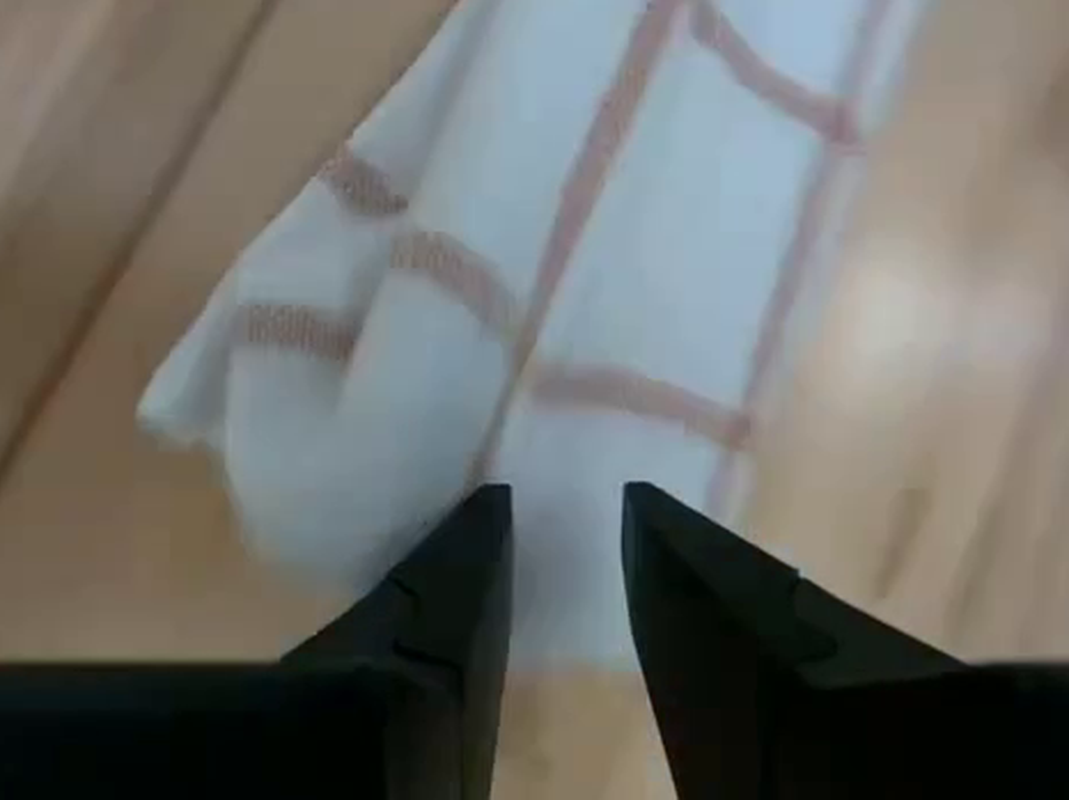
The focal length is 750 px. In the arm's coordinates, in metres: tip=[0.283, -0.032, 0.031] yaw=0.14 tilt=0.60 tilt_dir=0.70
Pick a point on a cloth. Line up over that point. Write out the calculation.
Cloth: at (496, 257)
Where the gripper would land: (459, 487)
Offset right in the image ≈ 0.005 m
Offset up in the image ≈ 0.044 m
Image right, in the arm's axes = (cos(yaw), sin(yaw)) = (cos(0.14), sin(0.14)) = (0.990, 0.140)
Image up, in the arm's axes = (-sin(yaw), cos(yaw)) = (-0.140, 0.990)
Move = offset right × image right + offset up × image up = 0.005 × (0.990, 0.140) + 0.044 × (-0.140, 0.990) = (-0.001, 0.044) m
New position = tip + move = (0.283, -0.032) + (-0.001, 0.044) = (0.282, 0.012) m
Length of the move = √((-0.001)² + 0.044²) = 0.044 m
Lined up before moving (within 0.02 m)? 0.044 ≥ 0.02, so no
